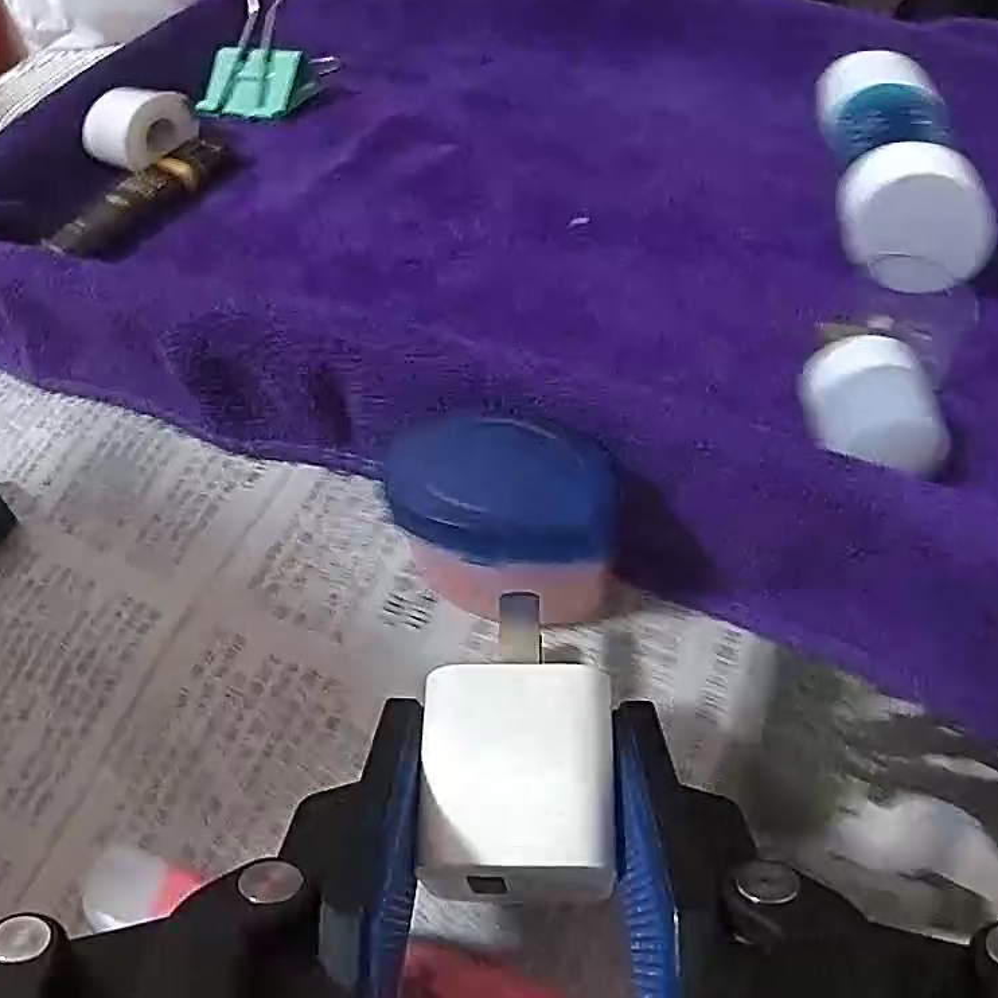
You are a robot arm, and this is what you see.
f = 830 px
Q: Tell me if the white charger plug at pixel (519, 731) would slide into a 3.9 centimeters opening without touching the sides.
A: yes
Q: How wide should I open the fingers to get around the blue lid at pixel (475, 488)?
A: I'd put it at 2.2 centimeters.
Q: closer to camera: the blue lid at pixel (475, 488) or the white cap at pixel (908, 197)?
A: The blue lid.
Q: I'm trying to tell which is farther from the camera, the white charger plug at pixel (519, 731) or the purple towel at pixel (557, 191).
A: The purple towel is more distant.
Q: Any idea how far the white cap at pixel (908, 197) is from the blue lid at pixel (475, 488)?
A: roughly 12.4 centimeters
